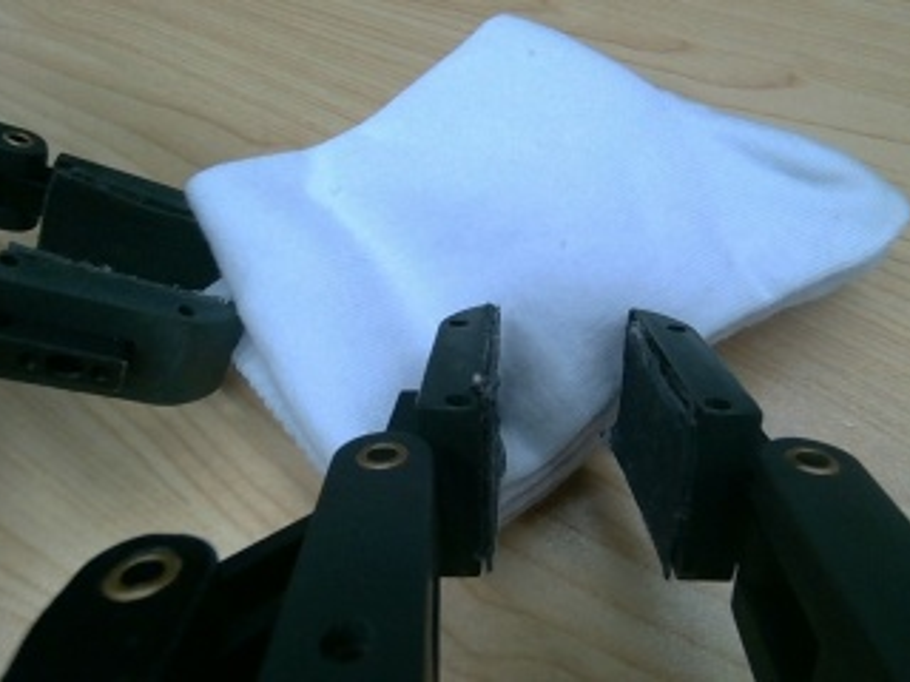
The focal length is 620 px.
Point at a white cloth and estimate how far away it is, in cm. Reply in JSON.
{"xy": [544, 191], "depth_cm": 10.4}
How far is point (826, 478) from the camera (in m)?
0.06
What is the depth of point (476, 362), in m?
0.08
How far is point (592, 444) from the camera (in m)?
0.10
